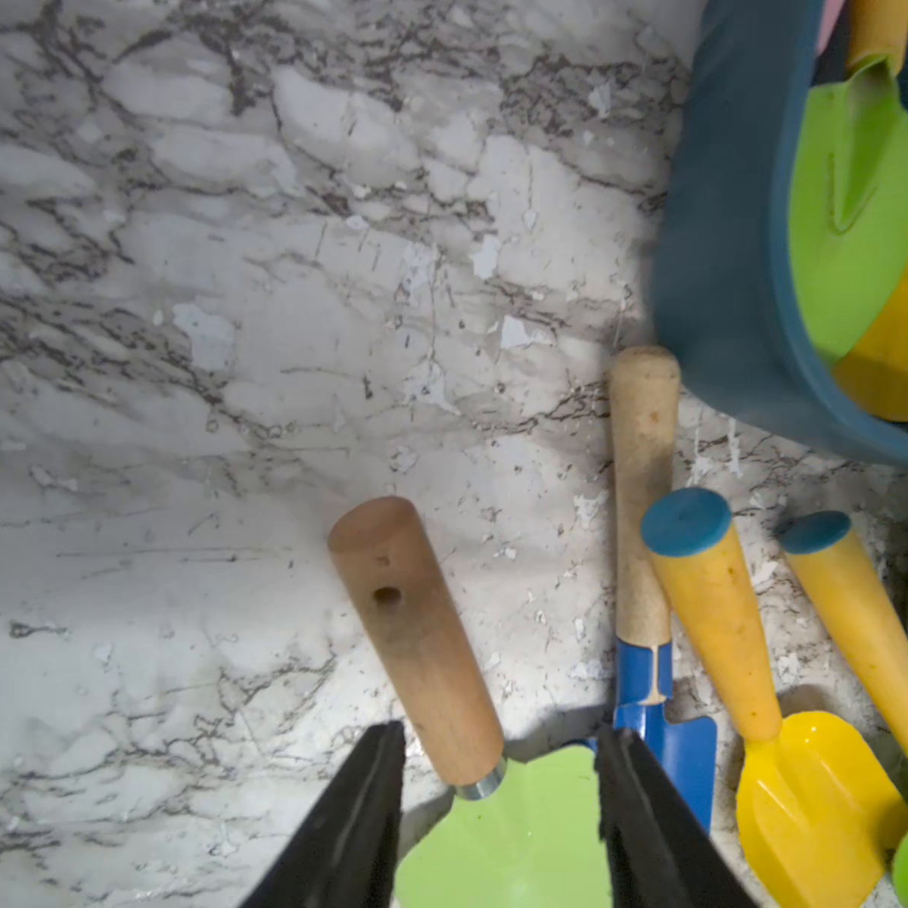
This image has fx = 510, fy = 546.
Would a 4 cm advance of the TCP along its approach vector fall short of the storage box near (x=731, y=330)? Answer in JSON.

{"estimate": true}

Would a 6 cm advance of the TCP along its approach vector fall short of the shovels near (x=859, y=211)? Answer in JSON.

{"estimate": true}

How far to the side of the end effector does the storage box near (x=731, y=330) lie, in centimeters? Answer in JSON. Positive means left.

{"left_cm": -6.3}

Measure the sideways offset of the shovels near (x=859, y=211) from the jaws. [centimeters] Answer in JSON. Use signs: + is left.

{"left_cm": -12.1}

